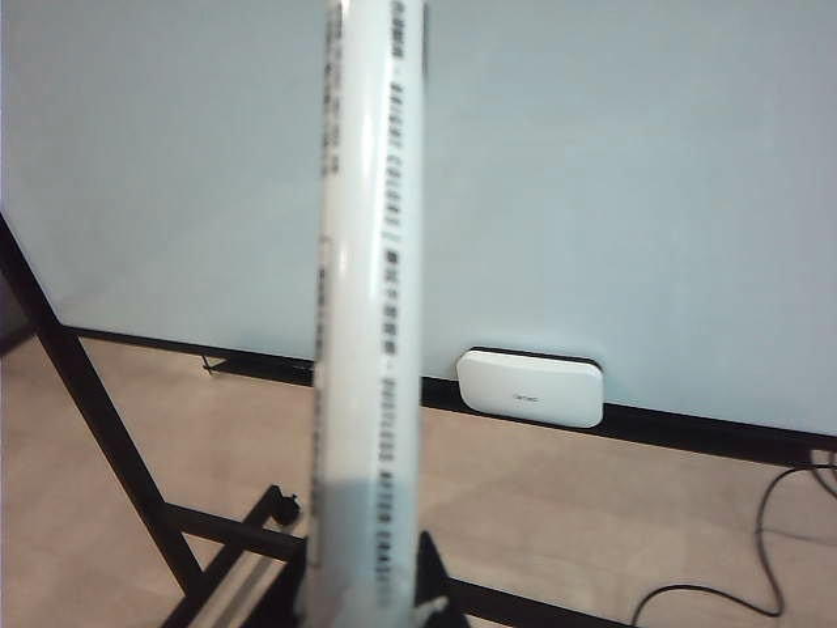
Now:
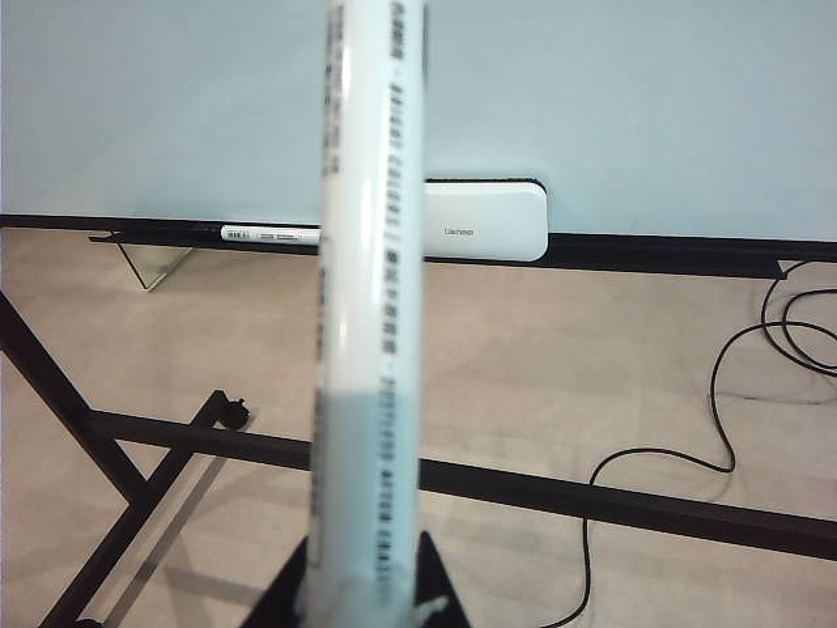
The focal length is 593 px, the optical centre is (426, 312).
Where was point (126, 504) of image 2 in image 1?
[182, 594]
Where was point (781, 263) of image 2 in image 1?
[813, 453]
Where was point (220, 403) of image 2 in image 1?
[274, 498]
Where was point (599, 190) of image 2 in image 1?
[649, 374]
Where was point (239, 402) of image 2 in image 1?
[292, 498]
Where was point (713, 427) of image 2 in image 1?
[759, 566]
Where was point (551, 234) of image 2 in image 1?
[605, 404]
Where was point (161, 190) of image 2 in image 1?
[269, 331]
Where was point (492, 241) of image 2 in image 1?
[553, 408]
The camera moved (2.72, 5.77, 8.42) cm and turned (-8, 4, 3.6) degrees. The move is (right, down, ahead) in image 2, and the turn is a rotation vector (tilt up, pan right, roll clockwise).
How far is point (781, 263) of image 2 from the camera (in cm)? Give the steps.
In image 1: (813, 453)
Lens distortion: small
Corrected for the turn = (813, 453) rotated by (8, -4, -3.6) degrees = (755, 342)
Parallax in y = 342 - 263 = 79 px
Pixels from centre = 342 - 312 = 30 px
Depth = (focal length * move down - pixels from centre * move ahead) / parallax = (593 * 5.77 - 30 * 8.42) / 79 = (3421.61 - 252.6) / 79 = 3169.01 / 79 = 40.1 cm
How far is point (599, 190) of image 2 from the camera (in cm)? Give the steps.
In image 1: (649, 374)
Lens distortion: small
Corrected for the turn = (649, 374) rotated by (8, -4, -3.6) degrees = (603, 278)
Parallax in y = 278 - 190 = 88 px
Pixels from centre = 278 - 312 = -34 px
Depth = (focal length * move down - pixels from centre * move ahead) / parallax = (593 * 5.77 - (-34) * 8.42) / 88 = (3421.61 - (-286.28)) / 88 = 3707.89 / 88 = 42.1 cm
